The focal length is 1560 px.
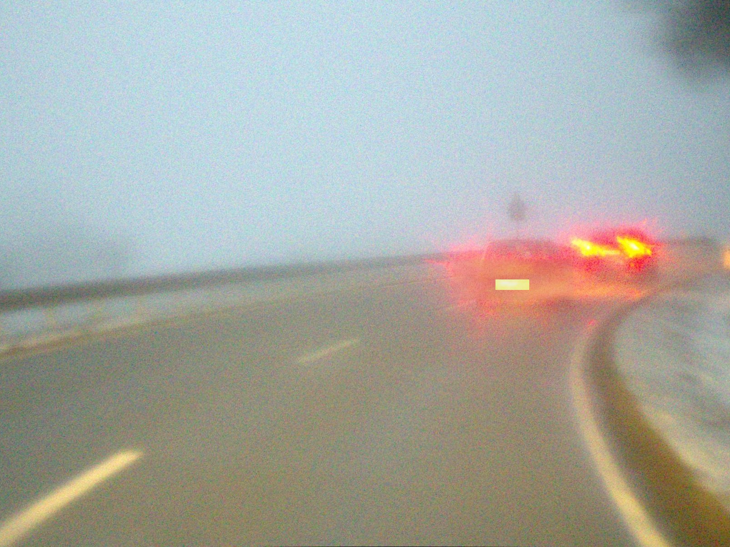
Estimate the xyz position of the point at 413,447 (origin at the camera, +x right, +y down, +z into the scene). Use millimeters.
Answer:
(352, 1261, 11389)

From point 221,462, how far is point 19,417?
3.03 m

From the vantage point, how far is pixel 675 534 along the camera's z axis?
8.15 meters

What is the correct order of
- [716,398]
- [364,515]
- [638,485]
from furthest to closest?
[716,398] > [638,485] > [364,515]

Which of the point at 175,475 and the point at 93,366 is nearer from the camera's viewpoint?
the point at 175,475

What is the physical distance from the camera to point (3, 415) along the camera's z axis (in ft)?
42.8

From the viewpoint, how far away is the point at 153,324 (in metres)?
24.1

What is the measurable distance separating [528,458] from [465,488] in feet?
4.85

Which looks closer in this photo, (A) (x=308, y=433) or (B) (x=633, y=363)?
(A) (x=308, y=433)

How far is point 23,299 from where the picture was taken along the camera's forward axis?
2037cm

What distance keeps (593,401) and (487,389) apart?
133cm

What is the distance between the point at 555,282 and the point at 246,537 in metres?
22.1

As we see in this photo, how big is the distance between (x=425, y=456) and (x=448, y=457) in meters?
0.17

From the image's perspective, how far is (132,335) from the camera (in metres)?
22.2

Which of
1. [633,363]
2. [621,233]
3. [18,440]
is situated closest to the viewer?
[18,440]

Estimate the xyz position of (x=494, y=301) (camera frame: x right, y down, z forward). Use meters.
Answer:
(2.47, 0.55, 29.90)

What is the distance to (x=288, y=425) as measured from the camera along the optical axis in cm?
1256

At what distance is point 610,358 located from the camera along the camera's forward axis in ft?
64.4

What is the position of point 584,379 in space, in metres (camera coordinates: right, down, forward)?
(2.35, 1.13, 16.69)

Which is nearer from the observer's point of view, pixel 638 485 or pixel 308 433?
pixel 638 485

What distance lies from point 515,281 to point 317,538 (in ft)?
72.2

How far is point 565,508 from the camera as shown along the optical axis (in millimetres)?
8991

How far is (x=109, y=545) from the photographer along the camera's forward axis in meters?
7.76
